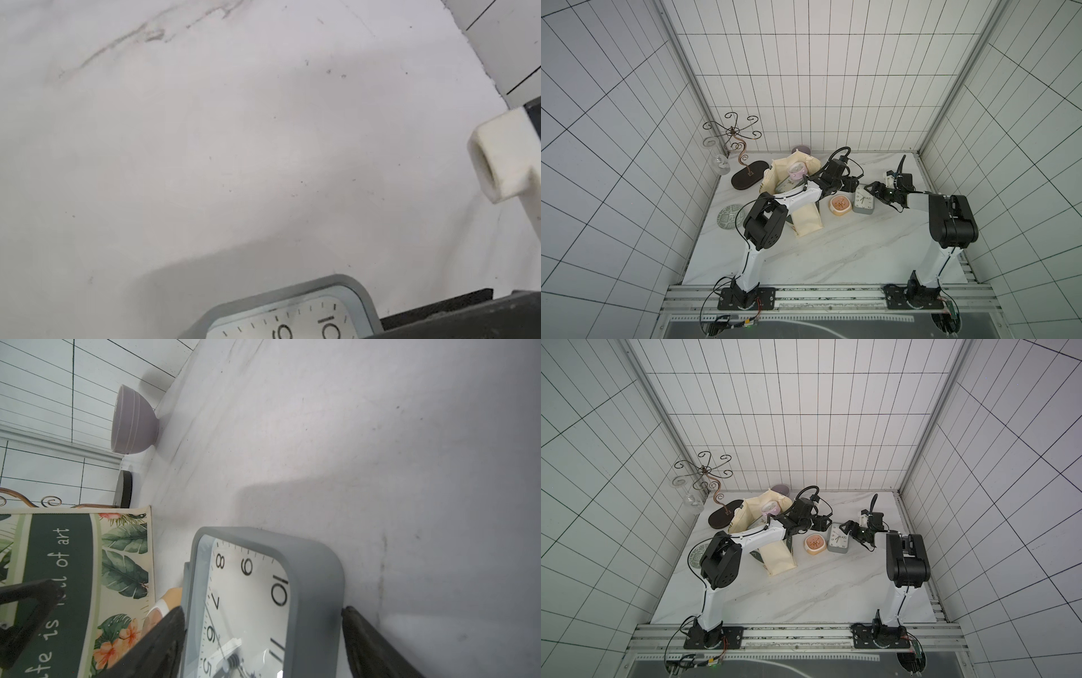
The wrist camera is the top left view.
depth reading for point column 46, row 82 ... 251 mm.
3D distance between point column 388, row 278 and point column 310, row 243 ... 56 mm.
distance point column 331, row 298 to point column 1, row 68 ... 197 mm.
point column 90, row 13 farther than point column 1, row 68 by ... 42 mm.
